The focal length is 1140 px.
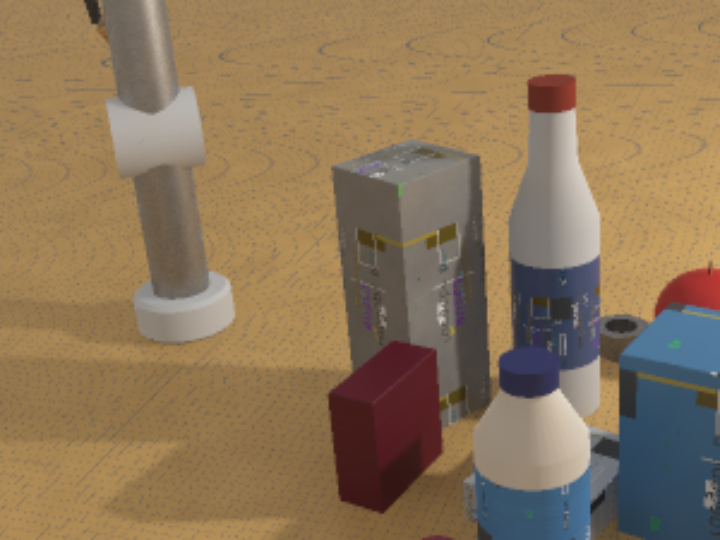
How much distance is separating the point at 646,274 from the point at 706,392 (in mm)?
406

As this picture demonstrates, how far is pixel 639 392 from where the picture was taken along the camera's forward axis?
0.621m

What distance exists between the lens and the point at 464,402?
2.604ft

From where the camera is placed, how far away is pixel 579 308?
0.752 metres

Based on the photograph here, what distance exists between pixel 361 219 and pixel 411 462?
160mm

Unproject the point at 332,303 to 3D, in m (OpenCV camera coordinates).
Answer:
(-0.025, 0.030, 0.995)

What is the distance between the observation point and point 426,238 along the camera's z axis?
28.67 inches

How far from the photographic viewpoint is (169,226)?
0.920 m

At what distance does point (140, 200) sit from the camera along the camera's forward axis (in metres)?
0.920

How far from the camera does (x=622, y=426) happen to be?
63.6 cm

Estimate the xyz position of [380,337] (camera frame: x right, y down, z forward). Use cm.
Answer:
(1.3, 4.6, 76.8)

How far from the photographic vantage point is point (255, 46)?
202.8 centimetres
